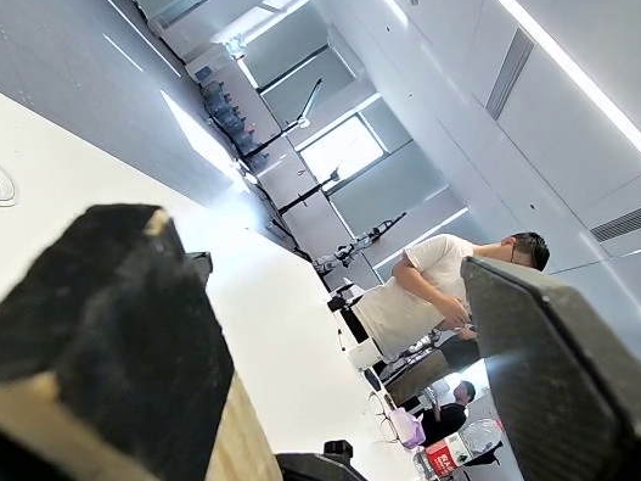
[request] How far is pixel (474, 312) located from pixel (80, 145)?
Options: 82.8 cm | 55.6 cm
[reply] 55.6 cm
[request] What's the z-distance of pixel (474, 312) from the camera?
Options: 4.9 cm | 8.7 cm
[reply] 8.7 cm
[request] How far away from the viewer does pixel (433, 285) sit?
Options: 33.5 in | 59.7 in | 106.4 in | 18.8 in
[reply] 59.7 in
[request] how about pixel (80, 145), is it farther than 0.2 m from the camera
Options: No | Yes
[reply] Yes
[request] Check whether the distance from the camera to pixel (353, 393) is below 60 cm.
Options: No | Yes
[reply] No
